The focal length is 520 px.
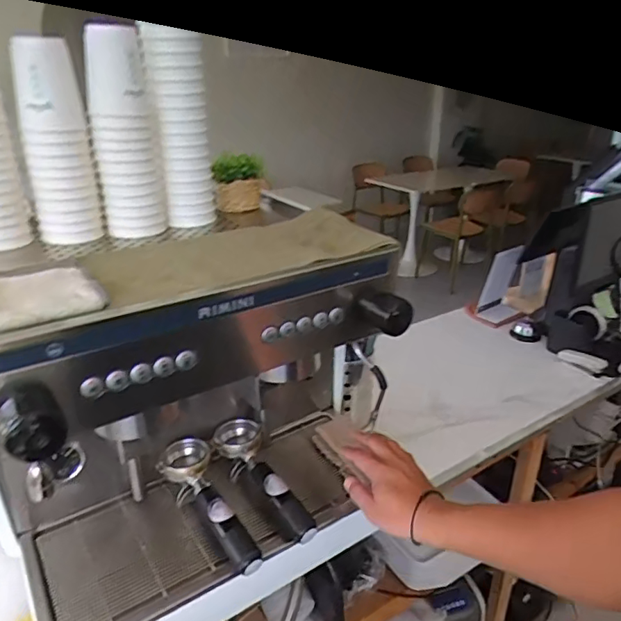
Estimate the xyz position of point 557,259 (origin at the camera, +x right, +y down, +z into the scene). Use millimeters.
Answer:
(695, -144, 1466)

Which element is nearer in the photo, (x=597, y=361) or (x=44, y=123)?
(x=44, y=123)

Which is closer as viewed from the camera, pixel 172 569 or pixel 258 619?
pixel 172 569

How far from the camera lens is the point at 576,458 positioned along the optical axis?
1.41m

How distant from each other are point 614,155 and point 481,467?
1.15 metres

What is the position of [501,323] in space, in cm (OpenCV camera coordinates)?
(53.6, 3.6, 146.6)

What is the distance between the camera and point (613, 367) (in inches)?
47.54

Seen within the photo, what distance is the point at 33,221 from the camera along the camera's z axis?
734mm

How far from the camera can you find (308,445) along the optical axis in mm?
847

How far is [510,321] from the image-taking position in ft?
4.79

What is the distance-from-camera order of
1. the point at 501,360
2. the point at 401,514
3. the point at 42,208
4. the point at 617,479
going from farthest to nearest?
1. the point at 617,479
2. the point at 501,360
3. the point at 42,208
4. the point at 401,514

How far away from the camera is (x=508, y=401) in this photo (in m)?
1.13

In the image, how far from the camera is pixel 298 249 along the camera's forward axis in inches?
28.48

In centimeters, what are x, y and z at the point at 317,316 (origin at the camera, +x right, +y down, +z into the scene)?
(0.8, 0.7, 63.3)

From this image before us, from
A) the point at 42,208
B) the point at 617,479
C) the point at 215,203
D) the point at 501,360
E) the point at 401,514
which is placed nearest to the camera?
the point at 401,514

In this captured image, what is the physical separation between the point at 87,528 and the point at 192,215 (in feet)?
1.50

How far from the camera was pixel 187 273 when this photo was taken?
2.030 feet

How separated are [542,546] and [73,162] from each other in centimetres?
70.5

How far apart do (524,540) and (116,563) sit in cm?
48.1

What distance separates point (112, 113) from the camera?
684 millimetres

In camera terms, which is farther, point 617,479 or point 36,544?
point 617,479

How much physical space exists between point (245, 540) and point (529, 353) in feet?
3.04

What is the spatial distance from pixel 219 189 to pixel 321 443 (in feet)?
1.45
